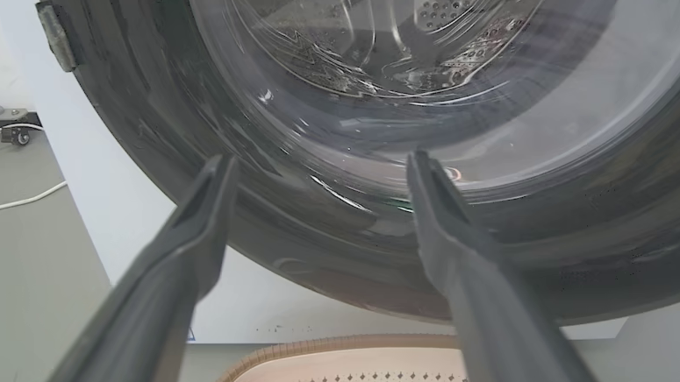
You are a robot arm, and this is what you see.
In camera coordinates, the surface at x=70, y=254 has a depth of 73.3 cm.
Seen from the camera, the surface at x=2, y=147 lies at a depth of 98.6 cm.
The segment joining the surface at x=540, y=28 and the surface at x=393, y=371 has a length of 35.2 cm.
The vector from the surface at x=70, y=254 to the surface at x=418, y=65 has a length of 67.5 cm.
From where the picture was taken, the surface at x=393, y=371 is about 45.7 cm away.
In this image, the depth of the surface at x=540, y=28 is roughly 34.3 cm.
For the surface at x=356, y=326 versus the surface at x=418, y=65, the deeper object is the surface at x=356, y=326.
